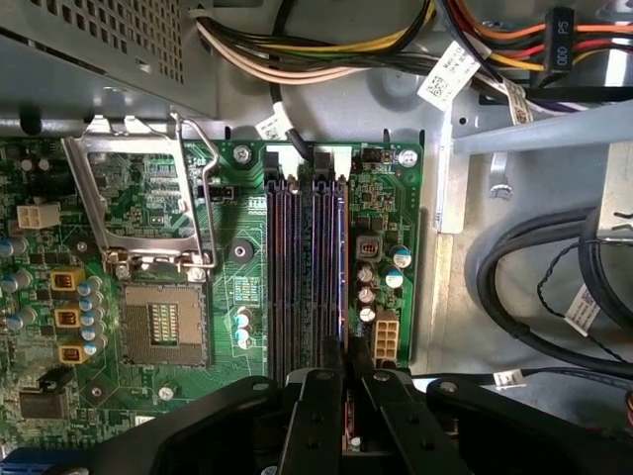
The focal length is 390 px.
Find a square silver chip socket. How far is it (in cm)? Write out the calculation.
Pixel: (163, 328)
Edges: (122, 325), (206, 325)
Apparent span = 206 - 122 = 84 px
True span ~ 4.1 cm
Distance = focal length * true span / apparent span = 390 * 4.1 / 84 = 19.0 cm
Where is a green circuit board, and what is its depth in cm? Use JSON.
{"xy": [120, 248], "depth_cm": 17.8}
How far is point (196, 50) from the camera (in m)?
0.15
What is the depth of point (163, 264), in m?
0.18
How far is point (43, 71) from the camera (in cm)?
8.6
